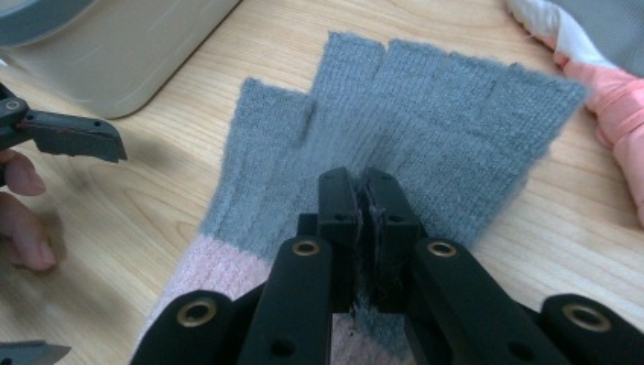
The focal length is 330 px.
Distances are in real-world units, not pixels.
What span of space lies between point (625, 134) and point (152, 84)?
0.282m

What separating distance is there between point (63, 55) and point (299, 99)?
0.155 metres

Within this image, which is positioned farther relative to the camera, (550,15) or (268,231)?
(550,15)

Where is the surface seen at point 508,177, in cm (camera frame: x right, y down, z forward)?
(6.1, -0.2, 10.8)

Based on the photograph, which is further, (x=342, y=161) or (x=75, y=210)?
(x=75, y=210)

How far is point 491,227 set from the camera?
0.529ft

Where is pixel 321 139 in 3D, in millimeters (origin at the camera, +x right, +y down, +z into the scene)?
(0, -18, 136)

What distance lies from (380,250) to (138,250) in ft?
0.539

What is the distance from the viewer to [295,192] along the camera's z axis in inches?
5.21

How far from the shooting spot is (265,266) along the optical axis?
145 millimetres

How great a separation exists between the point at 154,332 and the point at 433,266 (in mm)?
51

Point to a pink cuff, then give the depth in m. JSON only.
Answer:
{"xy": [213, 268], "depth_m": 0.159}

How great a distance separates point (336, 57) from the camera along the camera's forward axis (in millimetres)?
144

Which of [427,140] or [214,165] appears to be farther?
[214,165]

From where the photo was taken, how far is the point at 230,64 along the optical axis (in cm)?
25.2

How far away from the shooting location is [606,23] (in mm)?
169

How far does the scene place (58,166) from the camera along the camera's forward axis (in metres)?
0.233

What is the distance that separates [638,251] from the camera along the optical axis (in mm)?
146
